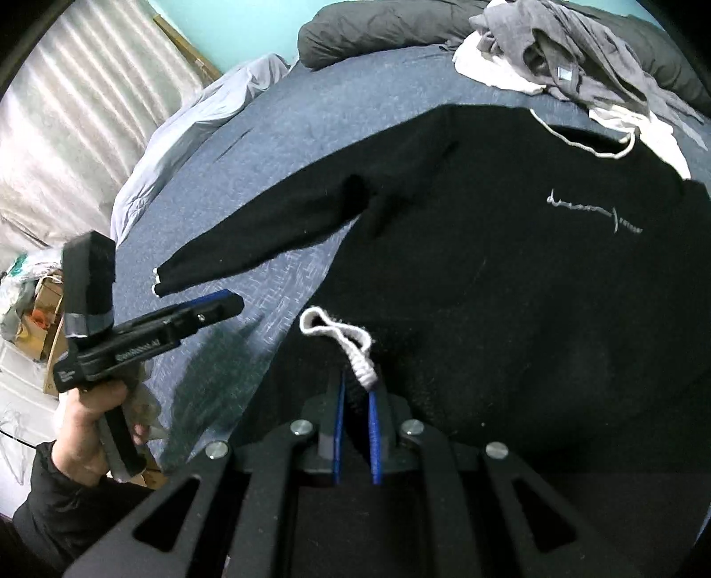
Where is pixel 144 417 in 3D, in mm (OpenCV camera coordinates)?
(-181, 96, 168)

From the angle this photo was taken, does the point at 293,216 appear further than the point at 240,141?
No

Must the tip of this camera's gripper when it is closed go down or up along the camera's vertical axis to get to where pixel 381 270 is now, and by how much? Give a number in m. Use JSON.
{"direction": "up", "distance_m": 0.066}

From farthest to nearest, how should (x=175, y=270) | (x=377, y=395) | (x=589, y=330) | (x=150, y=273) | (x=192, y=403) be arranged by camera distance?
(x=150, y=273) → (x=175, y=270) → (x=192, y=403) → (x=589, y=330) → (x=377, y=395)

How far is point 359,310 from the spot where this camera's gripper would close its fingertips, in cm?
9.3

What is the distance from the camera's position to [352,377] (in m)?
0.112

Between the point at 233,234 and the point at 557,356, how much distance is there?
390 millimetres

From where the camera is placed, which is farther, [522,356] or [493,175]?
[493,175]

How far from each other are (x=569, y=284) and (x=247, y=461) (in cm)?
21.5

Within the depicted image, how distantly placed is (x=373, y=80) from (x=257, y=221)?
46.6 cm

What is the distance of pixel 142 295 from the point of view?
1.367ft

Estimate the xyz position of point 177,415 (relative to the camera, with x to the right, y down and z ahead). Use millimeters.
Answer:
(-212, 132, 256)

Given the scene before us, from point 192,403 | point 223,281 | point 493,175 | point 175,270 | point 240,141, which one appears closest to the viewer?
point 493,175

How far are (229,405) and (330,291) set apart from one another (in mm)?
149

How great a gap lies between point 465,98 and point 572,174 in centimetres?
24.3

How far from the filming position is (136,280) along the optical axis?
465mm

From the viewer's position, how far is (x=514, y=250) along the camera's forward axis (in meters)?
0.187

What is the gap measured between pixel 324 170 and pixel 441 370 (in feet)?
0.898

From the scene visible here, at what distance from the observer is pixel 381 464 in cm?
6.6

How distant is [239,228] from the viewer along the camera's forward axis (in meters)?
0.346

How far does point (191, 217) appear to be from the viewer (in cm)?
46.7

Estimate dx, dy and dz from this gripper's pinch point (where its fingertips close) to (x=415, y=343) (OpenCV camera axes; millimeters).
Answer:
(41, -10, 57)

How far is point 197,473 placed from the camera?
54 mm

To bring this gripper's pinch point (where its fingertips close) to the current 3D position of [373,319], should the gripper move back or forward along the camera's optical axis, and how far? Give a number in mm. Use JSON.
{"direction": "forward", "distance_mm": 76}

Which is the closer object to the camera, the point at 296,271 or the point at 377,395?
the point at 377,395

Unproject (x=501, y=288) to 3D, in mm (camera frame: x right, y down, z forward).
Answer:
(106, -12, 177)

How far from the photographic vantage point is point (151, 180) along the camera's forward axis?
0.675 m
